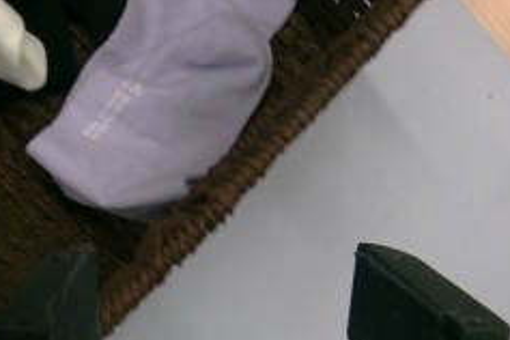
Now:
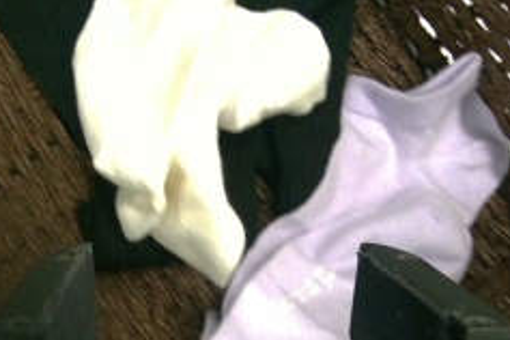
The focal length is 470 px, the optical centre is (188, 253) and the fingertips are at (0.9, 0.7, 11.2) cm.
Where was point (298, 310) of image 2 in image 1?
[117, 121]
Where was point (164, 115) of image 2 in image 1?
out of view
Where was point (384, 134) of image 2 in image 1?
out of view
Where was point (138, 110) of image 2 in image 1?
out of view
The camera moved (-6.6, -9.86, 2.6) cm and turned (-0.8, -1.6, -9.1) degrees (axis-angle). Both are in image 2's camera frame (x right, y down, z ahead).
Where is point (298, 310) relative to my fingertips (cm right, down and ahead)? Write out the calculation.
Match in image 1: (117, 121)
Lens distortion: small
Corrected for the turn = (117, 121) rotated by (0.8, 1.6, 9.1) degrees = (152, 106)
Disparity in y = 106 − 310 = -204 px
Pixels from centre = 106 − 253 = -147 px
Depth = (focal length × move down − pixels from centre × move ahead) / disparity = (470 × (-9.86) − (-147) × 2.6) / (-204) = (-4634.2 − (-382.2)) / (-204) = -4252 / (-204) = 20.8 cm
Right of the camera = (x − centre x) × depth / focal length = (298 − 188) × 20.8 / 470 = 4.9 cm
Down from the camera = (y − centre y) × depth / focal length = (310 − 253) × 20.8 / 470 = 2.5 cm
Offset = (right, down, depth) − fingertips = (4.9, 2.5, 20.8) − (0.9, 0.7, 11.2) = (4.0, 1.8, 9.6) cm
Would the fingertips close on that exact spot? no
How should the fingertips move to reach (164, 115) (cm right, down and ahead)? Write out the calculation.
Match in image 1: out of view, so can't triangulate
Depth ≈ 16.4 cm
Right of the camera = (x − centre x) × depth / focal length = (164 − 188) × 16.4 / 470 = -0.8 cm
Down from the camera = (y − centre y) × depth / focal length = (115 − 253) × 16.4 / 470 = -4.8 cm
Offset = (right, down, depth) − fingertips = (-0.8, -4.8, 16.4) − (0.9, 0.7, 11.2) = (-1.7, -5.5, 5.2) cm
Would the fingertips close on that exact spot? no
